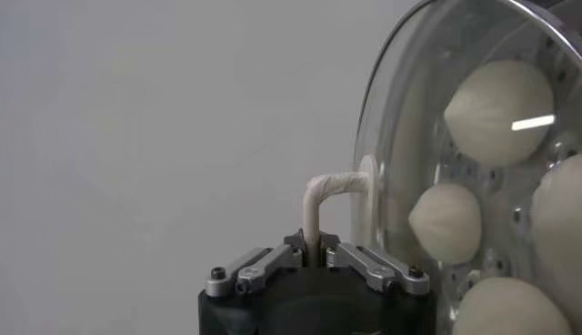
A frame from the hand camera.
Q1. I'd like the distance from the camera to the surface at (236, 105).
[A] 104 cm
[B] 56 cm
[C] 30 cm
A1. B

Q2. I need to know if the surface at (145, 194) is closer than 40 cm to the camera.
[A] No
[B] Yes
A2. A

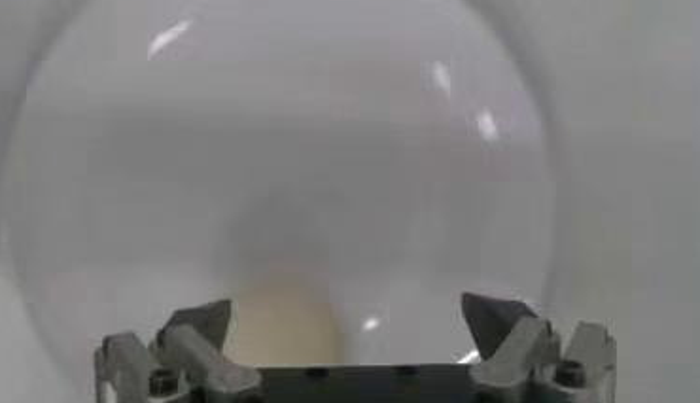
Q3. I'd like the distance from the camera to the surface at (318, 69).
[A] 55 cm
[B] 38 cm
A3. B

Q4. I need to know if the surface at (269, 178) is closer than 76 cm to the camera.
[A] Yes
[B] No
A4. A

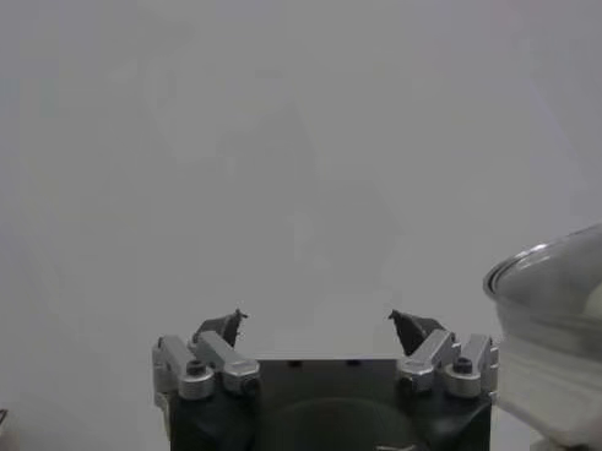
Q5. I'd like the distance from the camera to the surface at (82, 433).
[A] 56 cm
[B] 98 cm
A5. A

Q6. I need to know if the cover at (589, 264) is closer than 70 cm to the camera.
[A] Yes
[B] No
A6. A

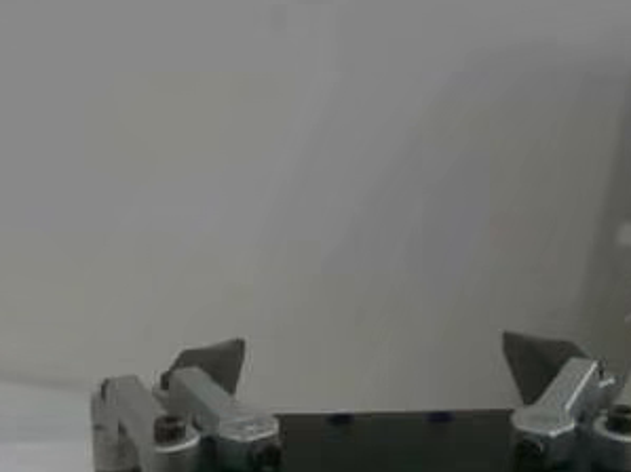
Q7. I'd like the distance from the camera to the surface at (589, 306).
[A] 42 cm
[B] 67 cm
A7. B

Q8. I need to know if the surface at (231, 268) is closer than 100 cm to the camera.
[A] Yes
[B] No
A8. A

